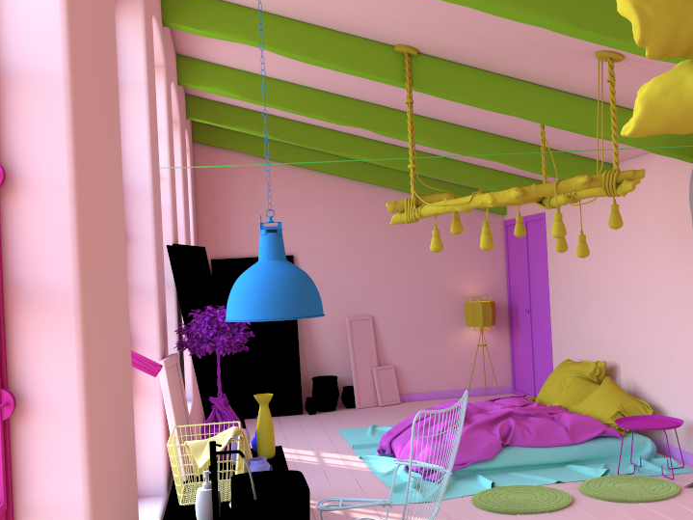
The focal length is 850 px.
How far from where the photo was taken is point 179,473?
458 centimetres

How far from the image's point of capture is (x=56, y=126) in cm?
235

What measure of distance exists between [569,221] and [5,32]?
28.5ft

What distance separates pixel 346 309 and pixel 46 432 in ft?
32.9

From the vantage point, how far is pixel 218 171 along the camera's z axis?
12.1 m

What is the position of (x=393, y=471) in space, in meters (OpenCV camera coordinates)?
(0.45, 2.00, 8.06)

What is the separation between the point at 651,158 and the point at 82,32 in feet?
22.2

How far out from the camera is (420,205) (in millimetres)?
6646

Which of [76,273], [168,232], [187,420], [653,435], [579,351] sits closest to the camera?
[76,273]

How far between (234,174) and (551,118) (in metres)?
6.21

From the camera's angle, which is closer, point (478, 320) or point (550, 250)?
point (550, 250)

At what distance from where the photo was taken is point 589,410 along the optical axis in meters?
8.51

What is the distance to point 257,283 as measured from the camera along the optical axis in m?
4.35

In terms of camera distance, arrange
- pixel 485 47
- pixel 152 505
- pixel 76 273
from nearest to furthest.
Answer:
pixel 76 273 → pixel 152 505 → pixel 485 47

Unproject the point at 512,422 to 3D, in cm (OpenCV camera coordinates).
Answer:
(158, 154, 807)

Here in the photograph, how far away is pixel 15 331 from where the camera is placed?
2.32 m

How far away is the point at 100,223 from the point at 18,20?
68 cm

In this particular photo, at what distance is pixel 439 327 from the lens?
1249 cm

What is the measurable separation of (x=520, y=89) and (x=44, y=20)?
16.5ft

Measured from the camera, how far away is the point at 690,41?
104cm

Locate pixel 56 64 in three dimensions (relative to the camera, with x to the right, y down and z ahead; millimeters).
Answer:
(-782, -528, 2348)

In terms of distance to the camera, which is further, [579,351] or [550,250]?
[550,250]

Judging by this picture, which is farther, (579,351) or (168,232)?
(579,351)
